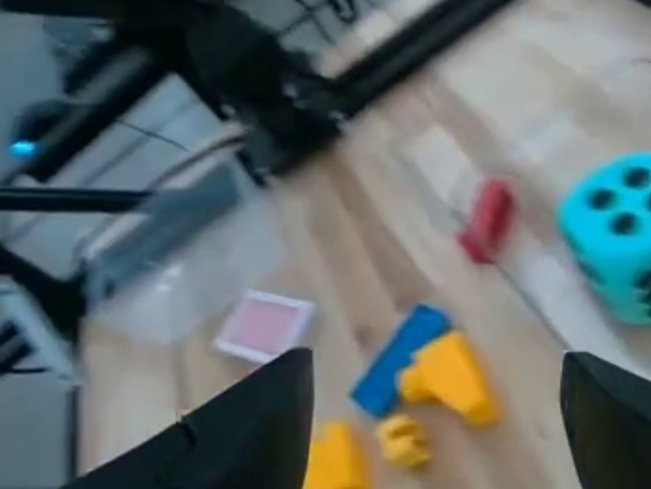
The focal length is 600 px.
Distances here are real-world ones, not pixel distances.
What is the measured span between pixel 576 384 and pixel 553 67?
1.836ft

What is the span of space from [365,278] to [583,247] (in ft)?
0.777

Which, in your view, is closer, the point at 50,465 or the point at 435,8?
the point at 435,8

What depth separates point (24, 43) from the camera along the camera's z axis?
4476 millimetres

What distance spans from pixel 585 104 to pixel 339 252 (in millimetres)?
268

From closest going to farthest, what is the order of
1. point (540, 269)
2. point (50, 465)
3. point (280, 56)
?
point (540, 269) < point (280, 56) < point (50, 465)

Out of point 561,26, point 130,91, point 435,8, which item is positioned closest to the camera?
point 561,26

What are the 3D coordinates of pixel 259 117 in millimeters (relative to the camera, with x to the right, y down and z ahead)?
(-73, -145, 713)

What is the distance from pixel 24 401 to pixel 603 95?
2272 mm

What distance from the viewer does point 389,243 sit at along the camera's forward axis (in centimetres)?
56.9

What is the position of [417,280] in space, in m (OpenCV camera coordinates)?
(0.081, 0.032, 0.523)

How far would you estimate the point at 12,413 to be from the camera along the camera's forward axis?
7.331 feet

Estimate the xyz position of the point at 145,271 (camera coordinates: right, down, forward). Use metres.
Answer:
(-0.214, 0.033, 0.747)

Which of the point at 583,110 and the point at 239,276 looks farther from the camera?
the point at 239,276

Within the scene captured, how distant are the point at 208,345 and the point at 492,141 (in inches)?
13.73

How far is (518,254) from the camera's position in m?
0.480

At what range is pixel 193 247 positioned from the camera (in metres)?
0.741

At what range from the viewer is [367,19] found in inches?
32.38

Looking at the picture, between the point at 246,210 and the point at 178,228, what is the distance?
0.090 meters

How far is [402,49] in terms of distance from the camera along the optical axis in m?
0.723

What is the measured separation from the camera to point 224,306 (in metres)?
0.645

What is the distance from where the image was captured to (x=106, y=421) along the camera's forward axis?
0.641 metres

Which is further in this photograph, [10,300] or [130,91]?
[130,91]
